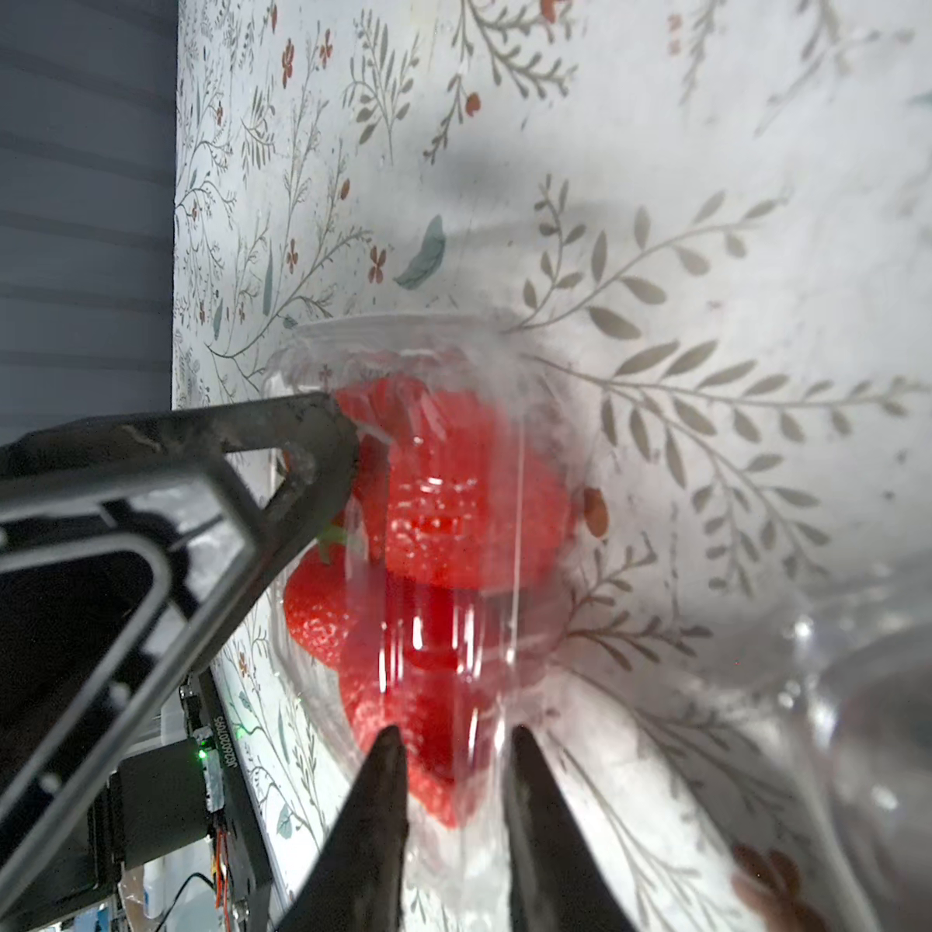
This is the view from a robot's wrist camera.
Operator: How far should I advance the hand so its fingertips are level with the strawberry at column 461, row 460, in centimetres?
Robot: 2.2 centimetres
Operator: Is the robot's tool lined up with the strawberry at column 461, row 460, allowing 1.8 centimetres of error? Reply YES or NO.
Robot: NO
